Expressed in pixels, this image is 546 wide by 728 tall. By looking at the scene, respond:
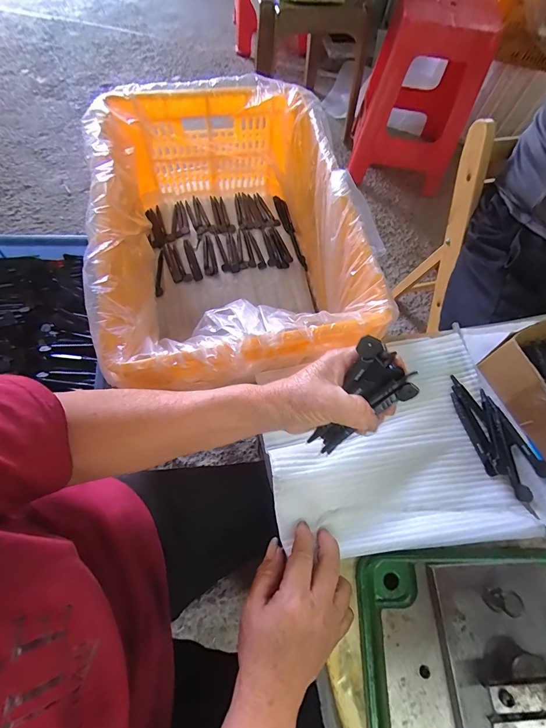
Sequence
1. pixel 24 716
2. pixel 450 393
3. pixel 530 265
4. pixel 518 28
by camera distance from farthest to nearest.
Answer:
1. pixel 518 28
2. pixel 530 265
3. pixel 450 393
4. pixel 24 716

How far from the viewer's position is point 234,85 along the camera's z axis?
1.829ft

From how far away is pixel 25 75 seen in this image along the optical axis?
129.5 cm

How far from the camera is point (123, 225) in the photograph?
45.7 cm

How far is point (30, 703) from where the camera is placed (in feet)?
0.602

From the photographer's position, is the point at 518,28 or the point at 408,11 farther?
the point at 518,28

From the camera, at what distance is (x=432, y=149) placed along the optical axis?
1.127 m

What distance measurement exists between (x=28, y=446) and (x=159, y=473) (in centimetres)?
21.6

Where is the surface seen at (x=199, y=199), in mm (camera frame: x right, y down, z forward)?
(-151, -340, 710)

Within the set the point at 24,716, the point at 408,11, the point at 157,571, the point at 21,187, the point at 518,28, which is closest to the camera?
the point at 24,716

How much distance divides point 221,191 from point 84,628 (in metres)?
0.718

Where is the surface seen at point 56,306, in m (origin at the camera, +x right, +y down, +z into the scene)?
(-0.394, -0.104, 0.626)

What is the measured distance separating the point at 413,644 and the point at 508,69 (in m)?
1.562

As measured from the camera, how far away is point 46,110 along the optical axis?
1.247 metres

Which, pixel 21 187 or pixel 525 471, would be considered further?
pixel 21 187

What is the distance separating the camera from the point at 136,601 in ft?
1.063

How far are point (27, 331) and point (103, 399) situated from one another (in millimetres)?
437

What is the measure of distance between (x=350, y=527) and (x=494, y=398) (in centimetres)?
23.5

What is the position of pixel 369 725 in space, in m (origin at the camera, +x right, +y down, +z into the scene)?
(0.079, 0.297, 0.282)

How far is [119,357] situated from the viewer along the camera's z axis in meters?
0.372

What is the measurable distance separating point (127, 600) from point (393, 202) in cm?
135.9

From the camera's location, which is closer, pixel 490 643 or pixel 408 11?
pixel 490 643

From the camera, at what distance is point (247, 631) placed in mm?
269
